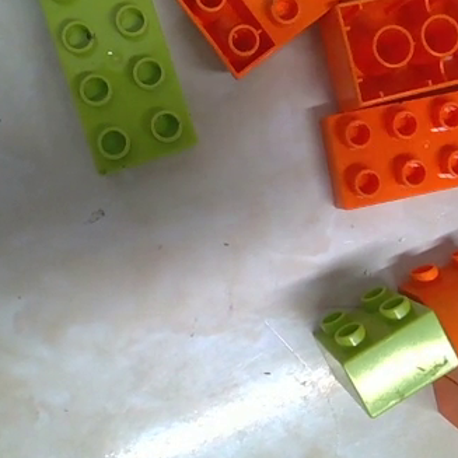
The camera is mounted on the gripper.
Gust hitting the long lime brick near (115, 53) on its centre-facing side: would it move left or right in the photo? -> Left
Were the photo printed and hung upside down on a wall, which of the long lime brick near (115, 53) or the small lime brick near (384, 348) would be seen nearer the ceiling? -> The small lime brick
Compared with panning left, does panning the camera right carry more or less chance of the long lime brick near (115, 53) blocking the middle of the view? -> Less
